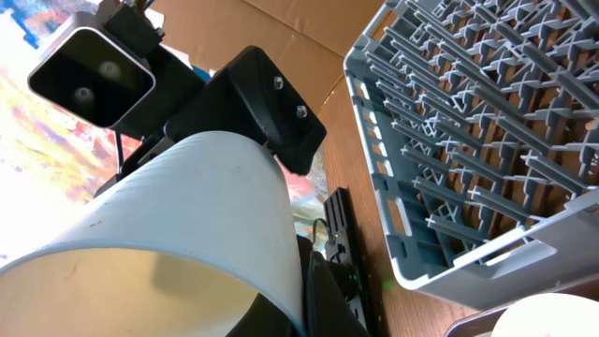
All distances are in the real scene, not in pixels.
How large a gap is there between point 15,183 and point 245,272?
138.9 centimetres

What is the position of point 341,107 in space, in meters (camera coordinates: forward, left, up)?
(0.789, -0.115, 0.155)

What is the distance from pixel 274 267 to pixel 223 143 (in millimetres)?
58

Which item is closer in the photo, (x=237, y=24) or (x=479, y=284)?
(x=479, y=284)

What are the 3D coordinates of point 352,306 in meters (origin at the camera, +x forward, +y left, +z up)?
(0.471, -0.087, -0.217)

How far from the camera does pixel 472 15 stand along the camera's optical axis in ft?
1.541

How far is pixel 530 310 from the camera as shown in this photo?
248 millimetres

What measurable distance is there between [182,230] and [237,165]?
4.0 cm

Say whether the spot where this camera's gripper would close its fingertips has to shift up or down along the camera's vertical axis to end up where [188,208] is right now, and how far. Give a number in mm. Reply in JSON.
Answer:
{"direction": "up", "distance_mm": 25}

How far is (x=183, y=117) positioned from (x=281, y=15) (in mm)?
661

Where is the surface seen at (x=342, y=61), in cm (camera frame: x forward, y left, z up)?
(80.1, -12.0, 27.9)

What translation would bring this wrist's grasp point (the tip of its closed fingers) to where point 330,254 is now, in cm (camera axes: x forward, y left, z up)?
(46.3, -6.3, -12.5)

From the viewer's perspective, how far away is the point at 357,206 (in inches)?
22.93

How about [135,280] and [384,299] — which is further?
[384,299]

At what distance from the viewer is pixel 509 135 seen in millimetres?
339

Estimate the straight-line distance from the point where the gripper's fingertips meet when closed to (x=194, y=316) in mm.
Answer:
48

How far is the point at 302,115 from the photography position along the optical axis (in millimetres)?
165

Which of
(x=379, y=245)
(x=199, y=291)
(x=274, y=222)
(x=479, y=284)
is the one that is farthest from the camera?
(x=379, y=245)

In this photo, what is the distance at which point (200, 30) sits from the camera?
30.07 inches

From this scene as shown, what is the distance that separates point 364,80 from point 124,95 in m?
0.502

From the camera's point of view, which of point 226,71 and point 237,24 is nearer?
point 226,71

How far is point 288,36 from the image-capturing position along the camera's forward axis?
76.5 centimetres

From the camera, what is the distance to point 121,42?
0.146 meters

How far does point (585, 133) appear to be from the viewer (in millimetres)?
290

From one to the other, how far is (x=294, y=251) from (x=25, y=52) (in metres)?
1.149

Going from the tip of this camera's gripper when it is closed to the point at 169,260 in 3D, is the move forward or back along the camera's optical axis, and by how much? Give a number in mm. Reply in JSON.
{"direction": "forward", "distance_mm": 21}

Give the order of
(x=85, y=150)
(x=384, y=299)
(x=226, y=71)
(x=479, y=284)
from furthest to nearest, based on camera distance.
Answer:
(x=85, y=150) → (x=384, y=299) → (x=479, y=284) → (x=226, y=71)
